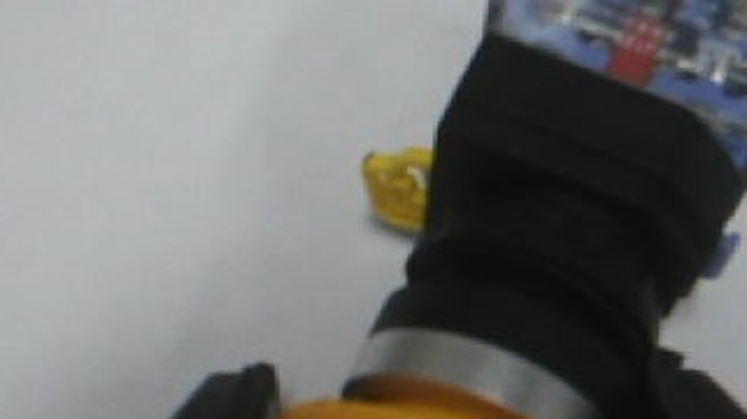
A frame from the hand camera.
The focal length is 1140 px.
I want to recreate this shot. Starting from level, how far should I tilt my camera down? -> 62 deg.
